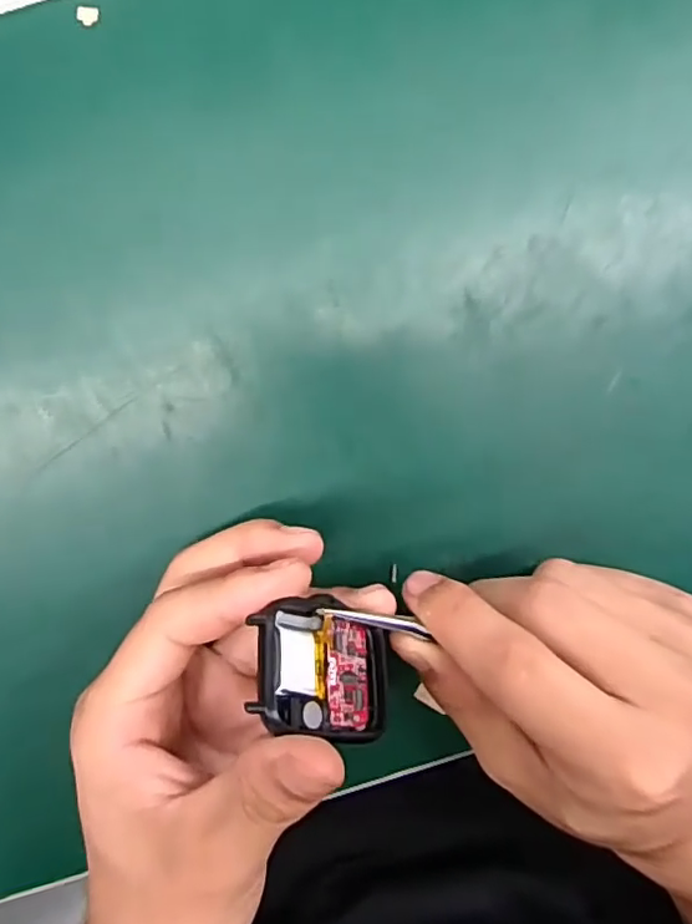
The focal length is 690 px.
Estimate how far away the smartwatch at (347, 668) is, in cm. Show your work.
Opposite edges: (257, 640), (433, 640)
True size ≈ 5.0 cm
Apparent size = 433 - 257 = 176 px
Depth = focal length × true size / apparent size = 690 × 5.0 / 176 = 19.6 cm
